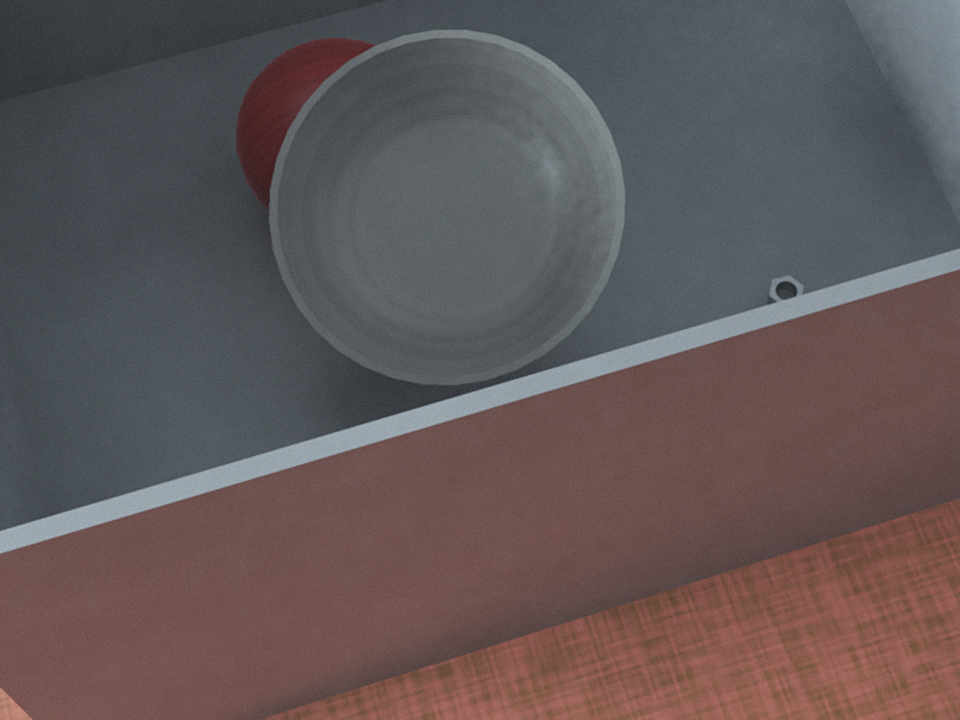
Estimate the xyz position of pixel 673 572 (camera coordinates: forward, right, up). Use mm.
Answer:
(620, 71, -78)

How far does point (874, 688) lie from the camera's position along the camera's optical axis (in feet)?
2.044

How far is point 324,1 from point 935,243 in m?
0.282

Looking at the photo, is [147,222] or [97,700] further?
[147,222]

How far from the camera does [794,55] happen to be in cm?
74.1

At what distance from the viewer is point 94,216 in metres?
0.707

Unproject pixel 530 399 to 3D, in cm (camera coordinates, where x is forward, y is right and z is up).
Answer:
(43.5, 1.3, -1.0)

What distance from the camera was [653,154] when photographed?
0.719 meters

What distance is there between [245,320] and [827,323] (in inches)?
11.78

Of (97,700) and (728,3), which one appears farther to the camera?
(728,3)

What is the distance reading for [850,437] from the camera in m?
0.546

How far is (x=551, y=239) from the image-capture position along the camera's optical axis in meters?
0.631

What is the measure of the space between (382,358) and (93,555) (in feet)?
0.645

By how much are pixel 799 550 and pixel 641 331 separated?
108 mm

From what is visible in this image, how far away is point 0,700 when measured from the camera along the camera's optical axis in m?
0.622

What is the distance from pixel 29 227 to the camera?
0.705 metres

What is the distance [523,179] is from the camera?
636 mm

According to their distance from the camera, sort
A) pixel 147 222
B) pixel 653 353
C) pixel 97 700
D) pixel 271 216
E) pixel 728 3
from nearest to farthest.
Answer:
pixel 653 353 < pixel 97 700 < pixel 271 216 < pixel 147 222 < pixel 728 3

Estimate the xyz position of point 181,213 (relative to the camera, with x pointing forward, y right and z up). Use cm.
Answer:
(70.7, -12.5, 6.1)

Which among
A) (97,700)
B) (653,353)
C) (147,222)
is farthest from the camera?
(147,222)

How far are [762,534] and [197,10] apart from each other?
0.325 m

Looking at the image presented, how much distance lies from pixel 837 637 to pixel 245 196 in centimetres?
30.0

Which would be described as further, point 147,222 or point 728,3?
point 728,3
